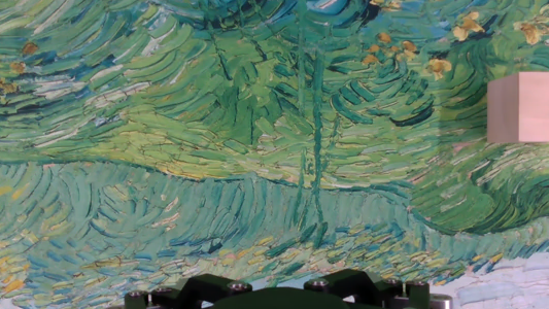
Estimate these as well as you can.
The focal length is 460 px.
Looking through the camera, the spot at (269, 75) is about 45 cm away.
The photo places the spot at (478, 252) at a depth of 45 cm.
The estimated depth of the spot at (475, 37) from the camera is 45 cm.
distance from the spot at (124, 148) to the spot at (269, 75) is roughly 15 cm
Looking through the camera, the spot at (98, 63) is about 44 cm away.
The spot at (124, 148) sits 45 cm from the camera.
